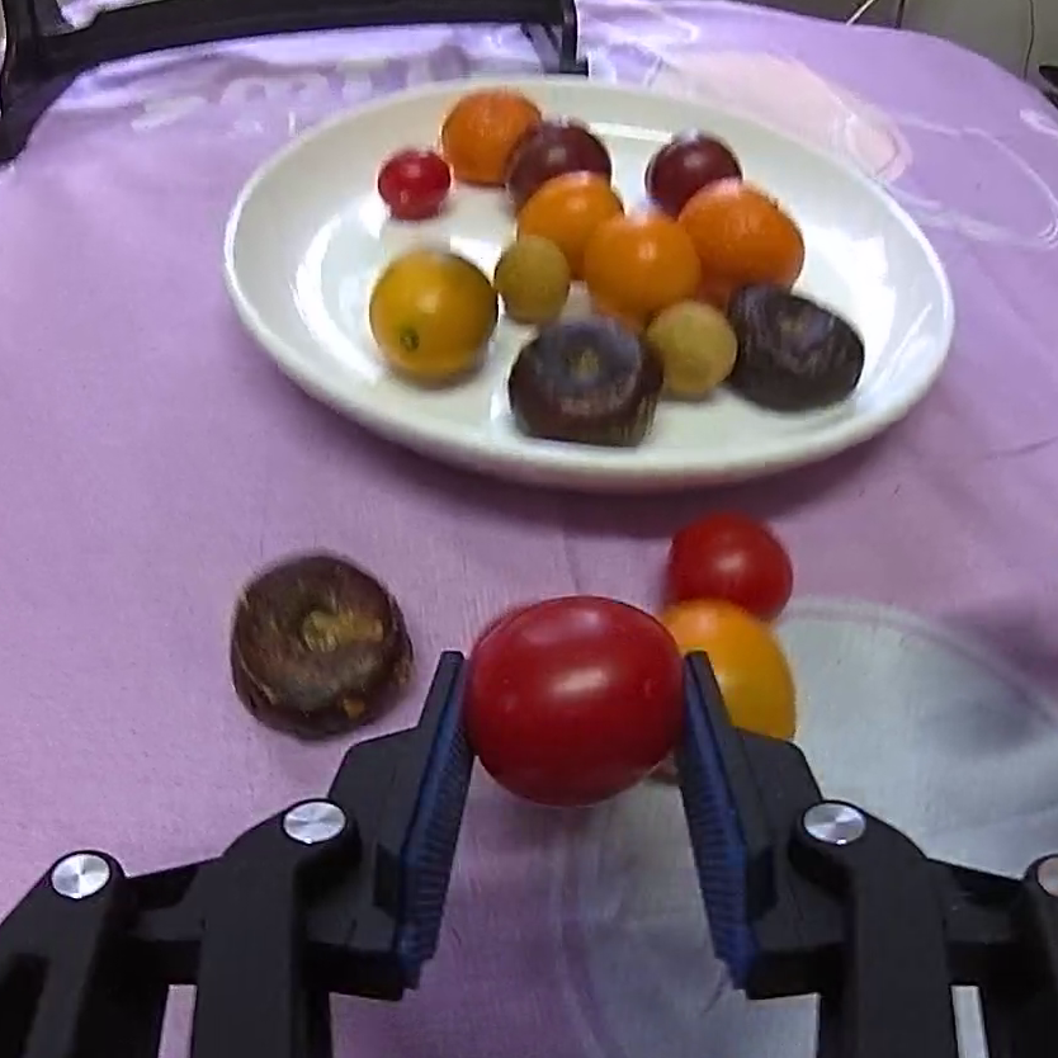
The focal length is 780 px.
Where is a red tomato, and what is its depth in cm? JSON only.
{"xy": [574, 698], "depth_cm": 10.2}
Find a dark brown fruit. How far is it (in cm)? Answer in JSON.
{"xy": [320, 643], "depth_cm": 16.1}
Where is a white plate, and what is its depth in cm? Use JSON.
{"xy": [317, 260], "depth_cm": 26.4}
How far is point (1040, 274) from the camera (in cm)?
33.4
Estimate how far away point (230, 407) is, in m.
0.222
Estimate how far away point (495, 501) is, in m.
0.210
